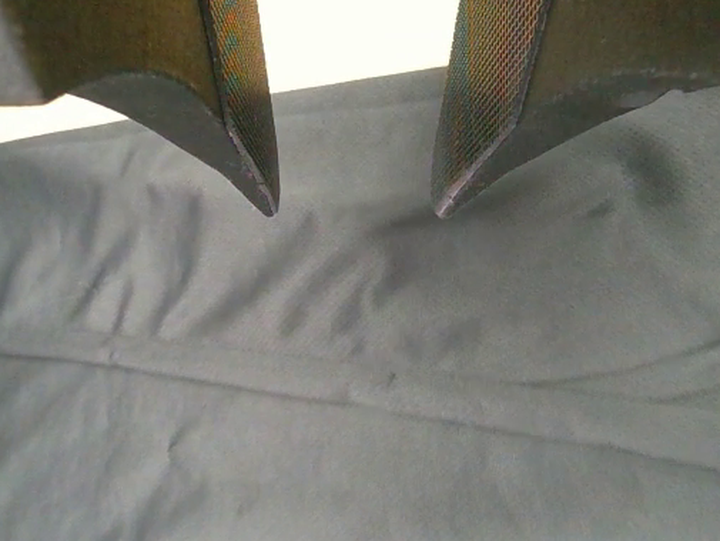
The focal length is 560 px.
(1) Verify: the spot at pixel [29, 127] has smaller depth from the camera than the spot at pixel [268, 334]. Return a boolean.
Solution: False
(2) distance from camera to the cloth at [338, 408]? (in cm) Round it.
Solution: 17
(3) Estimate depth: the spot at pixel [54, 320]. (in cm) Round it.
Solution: 23
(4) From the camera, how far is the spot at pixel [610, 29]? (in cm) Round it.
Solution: 6
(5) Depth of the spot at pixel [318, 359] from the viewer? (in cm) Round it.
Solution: 18
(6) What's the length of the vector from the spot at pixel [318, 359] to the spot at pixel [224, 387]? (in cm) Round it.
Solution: 4
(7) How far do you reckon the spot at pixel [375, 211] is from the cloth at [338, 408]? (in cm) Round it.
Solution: 6
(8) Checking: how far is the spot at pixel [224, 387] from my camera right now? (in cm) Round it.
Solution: 19
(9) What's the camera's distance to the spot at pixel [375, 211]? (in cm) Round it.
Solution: 19
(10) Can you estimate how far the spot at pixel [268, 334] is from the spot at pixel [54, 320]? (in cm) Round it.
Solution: 11
